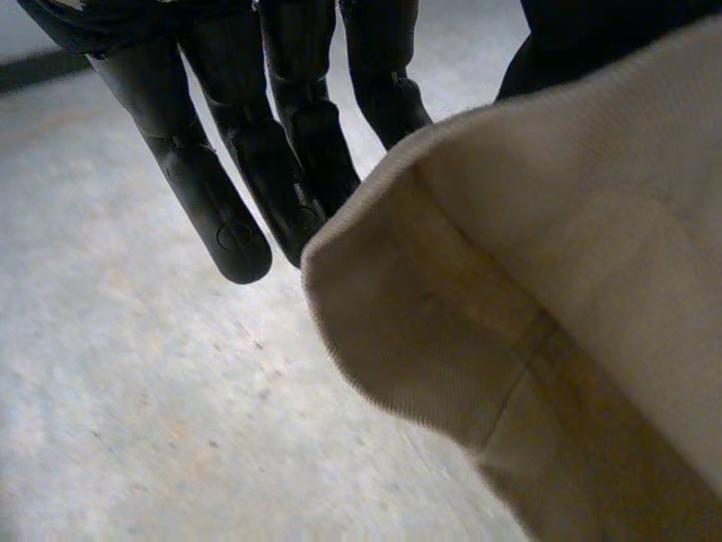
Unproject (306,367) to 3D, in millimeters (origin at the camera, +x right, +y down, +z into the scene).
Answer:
(-90, 149, 712)

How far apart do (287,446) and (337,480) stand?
0.291 ft

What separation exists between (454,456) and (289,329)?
327mm

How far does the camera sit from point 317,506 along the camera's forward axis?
61.8cm

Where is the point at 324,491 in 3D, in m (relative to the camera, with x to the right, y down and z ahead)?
(-0.054, 0.309, 0.627)

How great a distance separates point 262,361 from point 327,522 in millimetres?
255

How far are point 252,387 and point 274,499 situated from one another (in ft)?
0.542

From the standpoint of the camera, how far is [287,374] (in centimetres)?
70.6

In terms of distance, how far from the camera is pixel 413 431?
0.672 m

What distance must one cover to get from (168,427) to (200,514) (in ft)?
0.439

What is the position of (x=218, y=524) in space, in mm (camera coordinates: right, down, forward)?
(-197, 343, 603)

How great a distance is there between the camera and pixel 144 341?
0.730 metres

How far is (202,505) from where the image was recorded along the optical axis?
61.3 cm

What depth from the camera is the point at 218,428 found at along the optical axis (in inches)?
26.09

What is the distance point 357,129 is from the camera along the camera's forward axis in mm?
1039

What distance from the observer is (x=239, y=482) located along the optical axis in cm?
62.8

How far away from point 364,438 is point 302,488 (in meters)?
0.112

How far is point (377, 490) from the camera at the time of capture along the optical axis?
2.070ft
